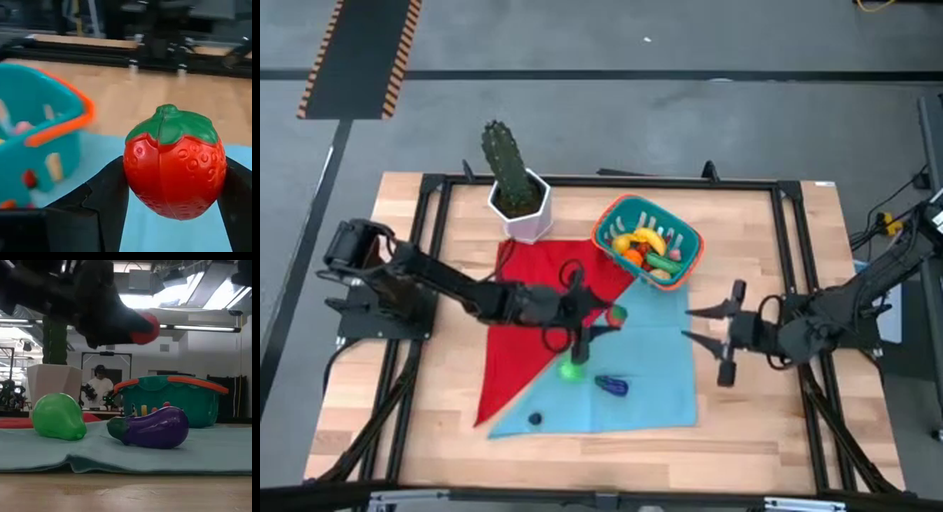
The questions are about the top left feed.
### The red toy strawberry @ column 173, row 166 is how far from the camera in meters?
approx. 0.079 m

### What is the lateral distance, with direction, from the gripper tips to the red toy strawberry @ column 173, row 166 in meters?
left 0.003 m

